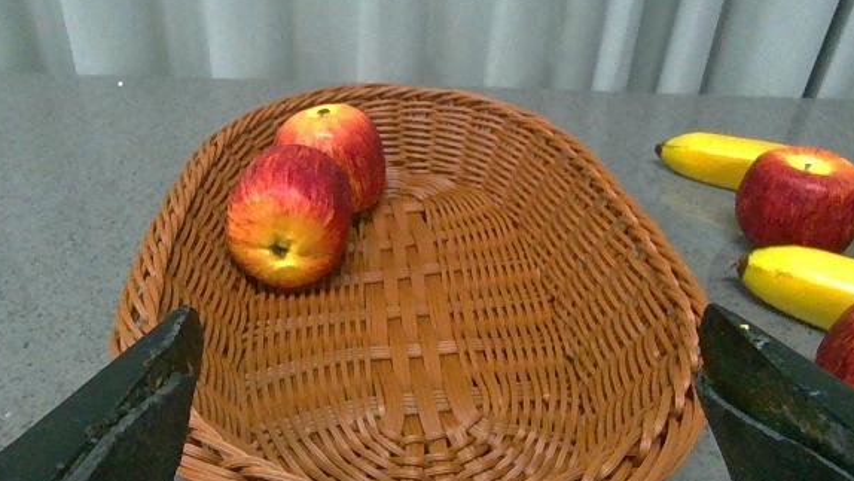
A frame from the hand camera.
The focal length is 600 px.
If you stood where the camera is, facing the same way, which way, right or left, would you turn your head to look straight at the banana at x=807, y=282? Answer: right
Want the banana closer to the image centre? Push it from which side, left or right? Answer: right
